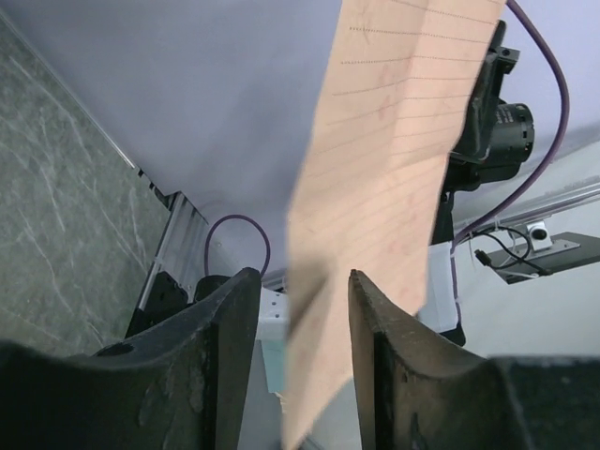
**Question:** Could you estimate how far pixel 67,31 is from the camera? [cm] Reply in plain English.
**Answer:** 59.2 cm.

**Question:** How far is pixel 58,59 from me, looking through this camera? [cm] Reply in plain English.
**Answer:** The depth is 61.0 cm.

**Question:** Please report the distance between the lens and pixel 187,276. [cm] Reply in plain English.
**Answer:** Roughly 71.3 cm from the viewpoint.

**Question:** distance from camera to pixel 382,199? [cm] Reply in plain English.
**Answer:** Roughly 17.6 cm from the viewpoint.

